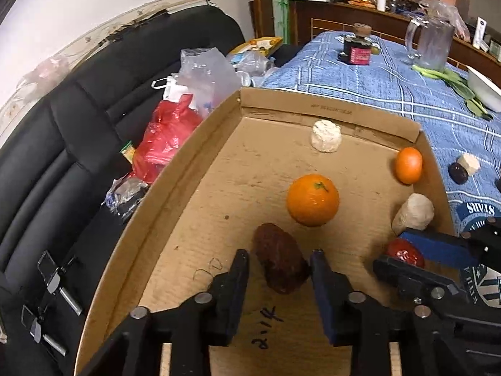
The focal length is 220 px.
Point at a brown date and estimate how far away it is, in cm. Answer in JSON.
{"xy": [280, 263], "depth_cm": 11.4}
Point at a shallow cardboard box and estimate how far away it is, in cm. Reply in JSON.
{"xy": [210, 157], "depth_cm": 19.3}
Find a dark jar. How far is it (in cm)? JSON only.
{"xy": [357, 47], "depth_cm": 33.2}
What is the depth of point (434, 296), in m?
0.076
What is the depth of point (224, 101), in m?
0.198
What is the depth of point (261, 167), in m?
0.195
